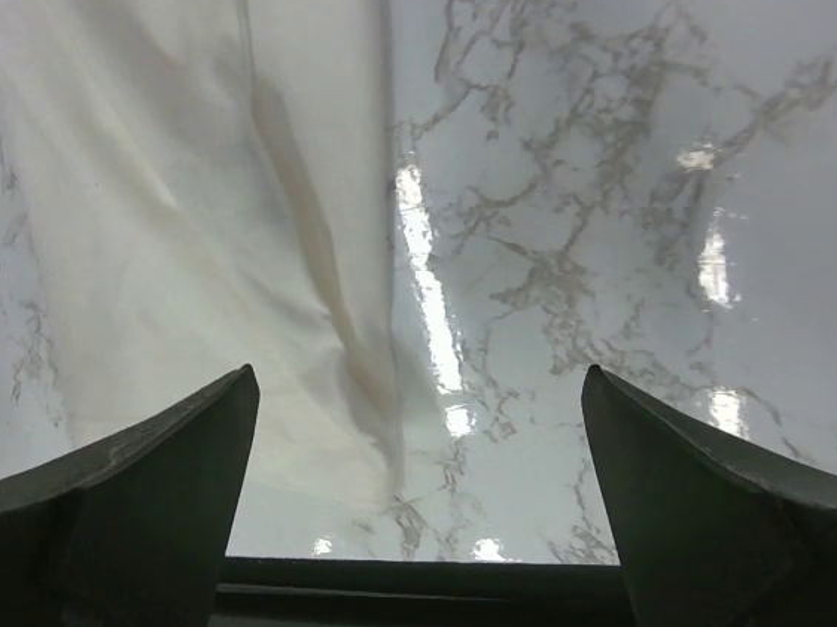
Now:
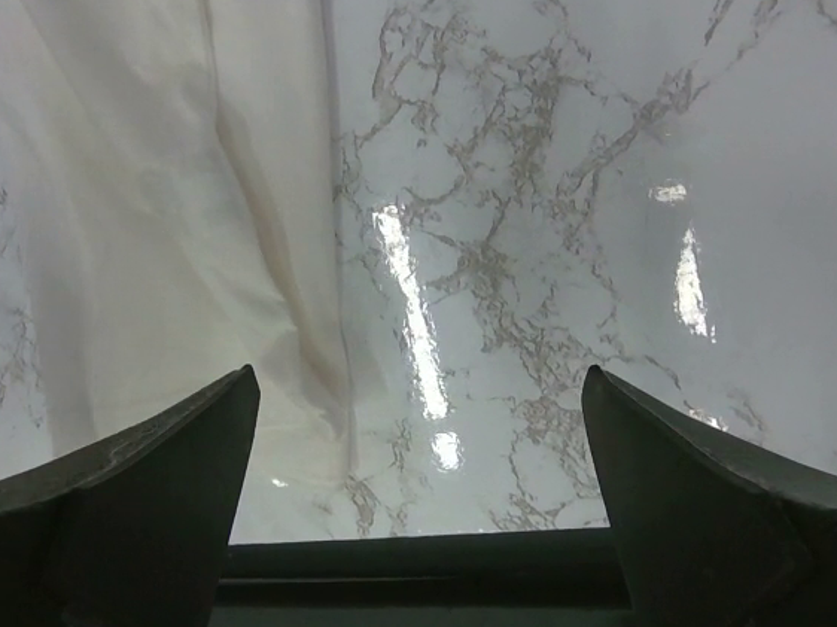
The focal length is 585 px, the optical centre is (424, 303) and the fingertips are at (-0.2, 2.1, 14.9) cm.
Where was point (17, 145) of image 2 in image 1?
[24, 123]
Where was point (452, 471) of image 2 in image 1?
[509, 498]
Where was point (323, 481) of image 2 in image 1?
[368, 504]
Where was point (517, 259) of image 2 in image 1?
[598, 274]
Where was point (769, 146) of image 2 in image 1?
out of view
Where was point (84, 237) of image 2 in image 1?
[102, 230]
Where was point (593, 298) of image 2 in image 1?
[685, 321]
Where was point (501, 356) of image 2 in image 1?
[572, 379]
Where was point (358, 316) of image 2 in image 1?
[409, 329]
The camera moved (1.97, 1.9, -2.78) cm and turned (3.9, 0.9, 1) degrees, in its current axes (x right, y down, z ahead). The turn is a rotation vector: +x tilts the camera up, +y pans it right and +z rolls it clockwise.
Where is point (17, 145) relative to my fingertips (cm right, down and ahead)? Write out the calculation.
Same point in image 1: (24, 123)
Lens distortion: small
Without the rotation = (24, 123) rotated by (-3.9, -0.9, -1) degrees = (15, 171)
Shift in y = 171 - 145 = 26 px
Pixels from centre = 171 - 303 = -132 px
Depth = (focal length * move down - pixels from centre * move ahead) / shift = (585 * 1.9 - (-132) * (-2.78)) / 26 = (1111.5 - 366.96) / 26 = 744.54 / 26 = 28.6 cm
Right of the camera ≈ -20.2 cm
Down from the camera ≈ -7.9 cm
From the fingertips = (right, down, depth) - fingertips = (-20.2, -7.9, 28.6) - (-0.2, 2.1, 14.9) = (-20.0, -10.0, 13.7) cm
Between the fingers? no
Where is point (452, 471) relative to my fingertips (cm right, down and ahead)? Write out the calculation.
Same point in image 1: (509, 498)
Lens distortion: small
Without the rotation = (509, 498) rotated by (-3.9, -0.9, -1) degrees = (505, 541)
Shift in y = 541 - 471 = 70 px
Pixels from centre = 541 - 303 = 238 px
Depth = (focal length * move down - pixels from centre * move ahead) / shift = (585 * 1.9 - 238 * (-2.78)) / 70 = (1111.5 - (-661.64)) / 70 = 1773.14 / 70 = 25.3 cm
Right of the camera = (x - centre x) * depth / focal length = (452 - 424) * 25.3 / 585 = 1.2 cm
Down from the camera = (y - centre y) * depth / focal length = (471 - 303) * 25.3 / 585 = 7.3 cm
From the fingertips = (right, down, depth) - fingertips = (1.2, 7.3, 25.3) - (-0.2, 2.1, 14.9) = (1.4, 5.2, 10.4) cm
Between the fingers? no
